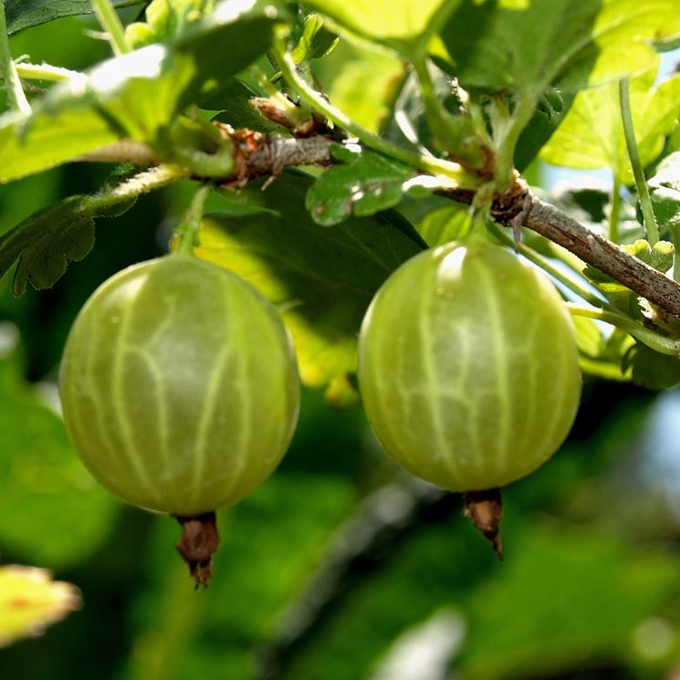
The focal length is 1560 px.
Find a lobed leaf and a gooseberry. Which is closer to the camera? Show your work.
Lobed leaf: pixel (310, 268), depth ≈ 14.3 cm
Gooseberry: pixel (180, 389), depth ≈ 10.8 cm
Comparison: 10.8 < 14.3
Closer: gooseberry
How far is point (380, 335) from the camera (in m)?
0.11
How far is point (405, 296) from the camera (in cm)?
11.1
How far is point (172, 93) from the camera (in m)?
0.10
